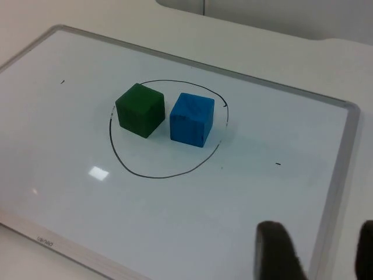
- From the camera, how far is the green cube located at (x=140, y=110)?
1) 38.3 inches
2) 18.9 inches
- 2)
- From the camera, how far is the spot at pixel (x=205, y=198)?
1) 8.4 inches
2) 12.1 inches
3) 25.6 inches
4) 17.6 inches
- 4)
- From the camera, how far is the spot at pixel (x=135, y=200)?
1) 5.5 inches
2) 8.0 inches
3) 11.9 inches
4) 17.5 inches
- 4)
